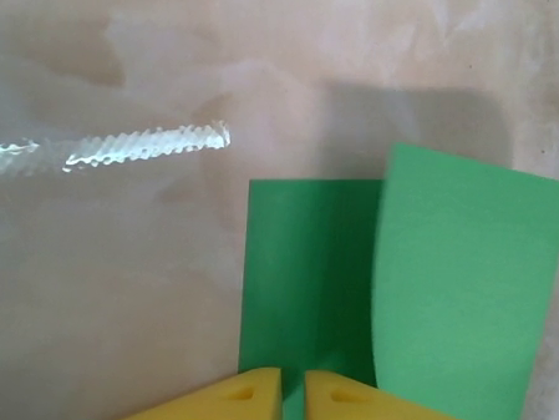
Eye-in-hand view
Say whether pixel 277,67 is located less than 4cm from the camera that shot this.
nope
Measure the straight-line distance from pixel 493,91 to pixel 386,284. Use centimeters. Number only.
6.2
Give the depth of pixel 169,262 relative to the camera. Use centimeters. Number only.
7.6
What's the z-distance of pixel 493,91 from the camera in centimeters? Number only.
13.0
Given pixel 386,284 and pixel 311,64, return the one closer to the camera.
pixel 311,64
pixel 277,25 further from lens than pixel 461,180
nope
